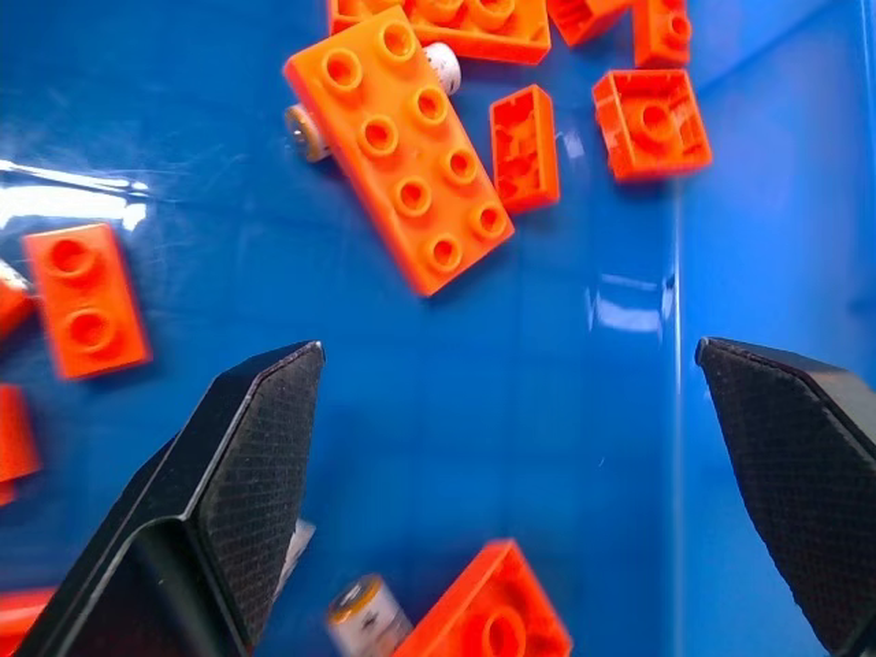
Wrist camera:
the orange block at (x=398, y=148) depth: 5 in
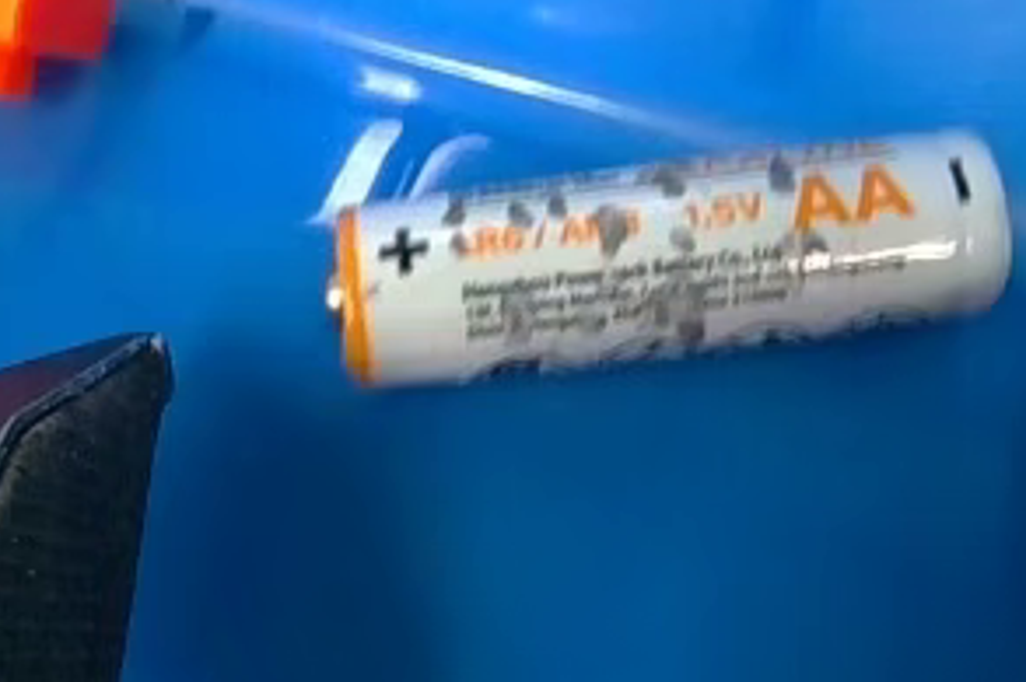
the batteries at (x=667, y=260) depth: 4 in
